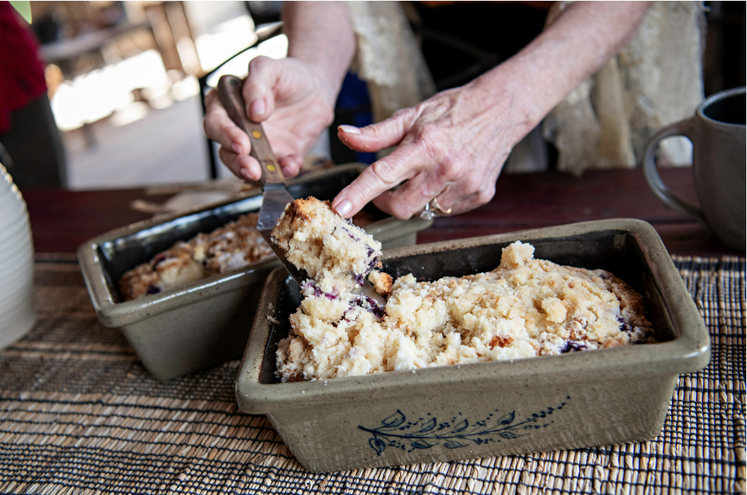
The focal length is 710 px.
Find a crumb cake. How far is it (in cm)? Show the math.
Pixel: (463, 321)
Edges: (279, 342), (640, 299)
Apparent size = sqrt((640 - 279)**2 + (342 - 299)**2) = 364 px
Physical size ~ 19.3 cm
Depth = focal length * physical size / apparent size = 710 * 19.3 / 364 = 37.6 cm
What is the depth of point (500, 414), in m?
0.347
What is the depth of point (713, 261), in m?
0.487
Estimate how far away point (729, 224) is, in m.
0.487
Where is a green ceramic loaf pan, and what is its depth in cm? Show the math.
Pixel: (485, 388)
Edges: (244, 411), (703, 326)
Apparent size = sqrt((703 - 244)**2 + (411 - 326)**2) = 467 px
Physical size ~ 23.1 cm
Depth = focal length * physical size / apparent size = 710 * 23.1 / 467 = 35.1 cm
